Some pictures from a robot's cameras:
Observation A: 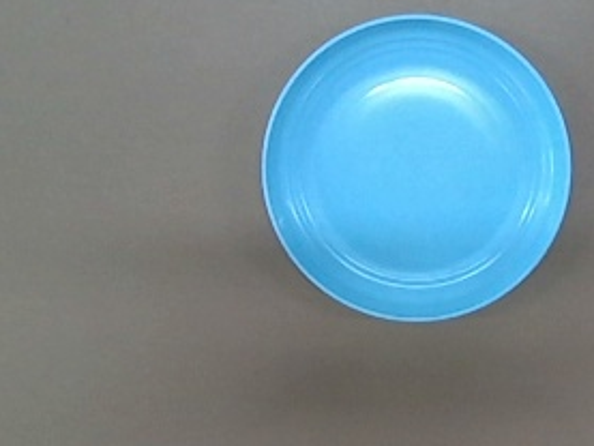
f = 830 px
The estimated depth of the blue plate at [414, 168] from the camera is 547 mm.
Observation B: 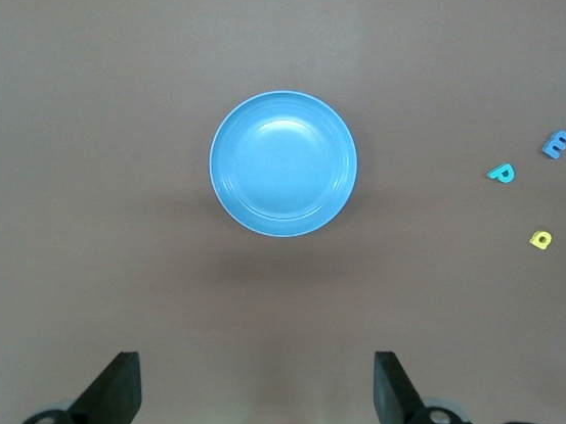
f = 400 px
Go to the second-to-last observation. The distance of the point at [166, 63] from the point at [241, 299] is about 164 mm.
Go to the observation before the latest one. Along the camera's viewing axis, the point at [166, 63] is 562 mm out.
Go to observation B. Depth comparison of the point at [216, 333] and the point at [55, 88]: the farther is the point at [216, 333].
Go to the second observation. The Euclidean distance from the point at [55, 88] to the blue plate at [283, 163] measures 322 mm.
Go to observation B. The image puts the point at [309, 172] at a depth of 552 mm.
